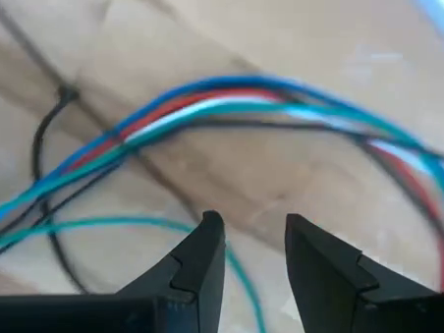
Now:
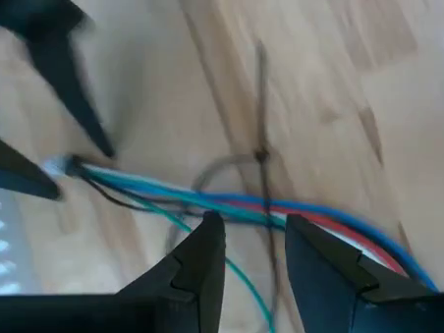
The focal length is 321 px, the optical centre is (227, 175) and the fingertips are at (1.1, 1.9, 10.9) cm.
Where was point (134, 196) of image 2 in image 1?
out of view
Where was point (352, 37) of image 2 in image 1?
out of view
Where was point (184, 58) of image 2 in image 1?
out of view
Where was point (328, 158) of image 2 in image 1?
[132, 48]
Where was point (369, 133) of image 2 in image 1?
out of view
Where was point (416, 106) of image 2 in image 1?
out of view
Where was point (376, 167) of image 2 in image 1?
[176, 23]
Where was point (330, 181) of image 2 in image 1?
[147, 67]
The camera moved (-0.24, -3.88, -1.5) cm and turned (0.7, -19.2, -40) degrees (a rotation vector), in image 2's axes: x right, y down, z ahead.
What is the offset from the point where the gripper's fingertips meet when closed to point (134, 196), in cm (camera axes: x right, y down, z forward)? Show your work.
In image 1: out of view, so can't triangulate
Depth ≈ 18.0 cm
Right of the camera = (x − centre x) × depth ÷ focal length = (134 − 227) × 18.0 ÷ 321 = -5.2 cm
Down from the camera = (y − centre y) × depth ÷ focal length = (196 − 175) × 18.0 ÷ 321 = 1.2 cm
Offset = (right, down, depth) − fingertips = (-5.2, 1.2, 18.0) − (1.1, 1.9, 10.9) = (-6.3, -0.7, 7.1) cm
Would closing now pinch that exact spot? no
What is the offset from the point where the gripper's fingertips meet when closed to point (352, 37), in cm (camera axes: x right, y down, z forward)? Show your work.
In image 1: out of view, so can't triangulate
Depth ≈ 13.1 cm
Right of the camera = (x − centre x) × depth ÷ focal length = (352 − 227) × 13.1 ÷ 321 = 5.1 cm
Down from the camera = (y − centre y) × depth ÷ focal length = (37 − 175) × 13.1 ÷ 321 = -5.6 cm
Offset = (right, down, depth) − fingertips = (5.1, -5.6, 13.1) − (1.1, 1.9, 10.9) = (4.0, -7.5, 2.2) cm
Would closing now pinch that exact spot? no
